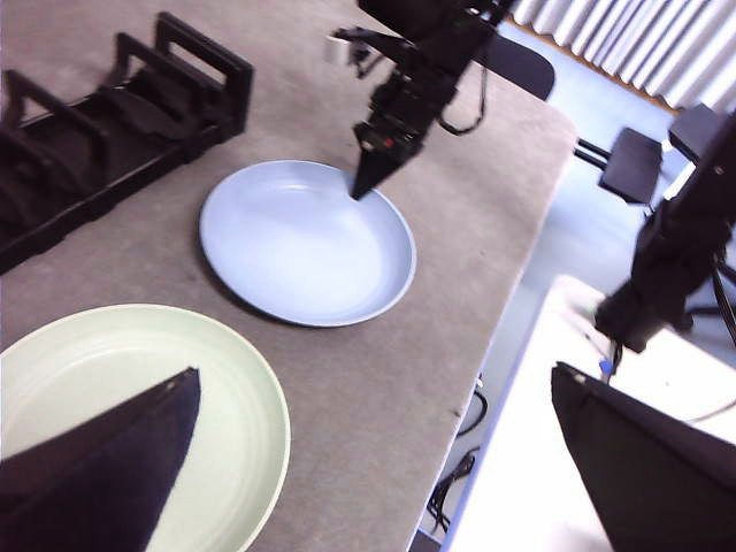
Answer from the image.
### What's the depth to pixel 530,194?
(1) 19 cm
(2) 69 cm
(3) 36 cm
(2) 69 cm

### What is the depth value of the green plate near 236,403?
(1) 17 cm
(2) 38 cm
(2) 38 cm

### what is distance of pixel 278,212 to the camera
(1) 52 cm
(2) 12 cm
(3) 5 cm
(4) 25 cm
(1) 52 cm

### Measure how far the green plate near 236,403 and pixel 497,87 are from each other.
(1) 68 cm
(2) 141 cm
(1) 68 cm

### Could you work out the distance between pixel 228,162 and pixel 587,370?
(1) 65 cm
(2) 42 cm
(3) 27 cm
(2) 42 cm

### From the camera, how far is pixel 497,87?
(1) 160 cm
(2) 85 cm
(2) 85 cm

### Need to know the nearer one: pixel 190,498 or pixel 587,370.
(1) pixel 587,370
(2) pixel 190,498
(2) pixel 190,498

